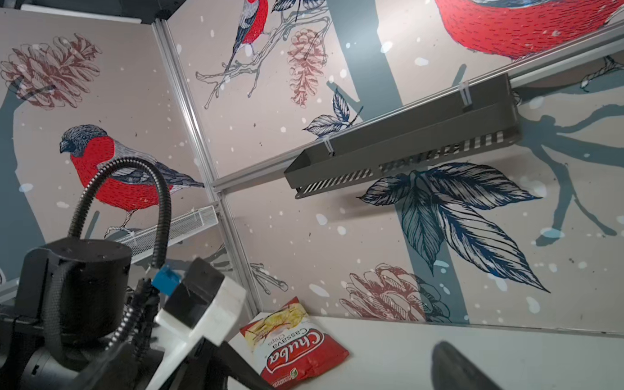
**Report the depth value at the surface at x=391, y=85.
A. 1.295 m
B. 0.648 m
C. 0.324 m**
B

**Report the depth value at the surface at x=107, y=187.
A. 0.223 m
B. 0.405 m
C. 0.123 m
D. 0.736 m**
D

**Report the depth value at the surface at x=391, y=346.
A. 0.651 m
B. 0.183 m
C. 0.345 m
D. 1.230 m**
A

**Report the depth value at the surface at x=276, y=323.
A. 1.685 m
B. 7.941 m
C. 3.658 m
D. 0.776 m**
D

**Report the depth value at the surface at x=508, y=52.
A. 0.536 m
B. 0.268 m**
A

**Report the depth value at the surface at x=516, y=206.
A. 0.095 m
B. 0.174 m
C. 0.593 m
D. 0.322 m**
C

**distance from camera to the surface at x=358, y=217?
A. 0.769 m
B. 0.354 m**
A

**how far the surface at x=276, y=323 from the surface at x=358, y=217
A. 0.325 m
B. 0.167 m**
A

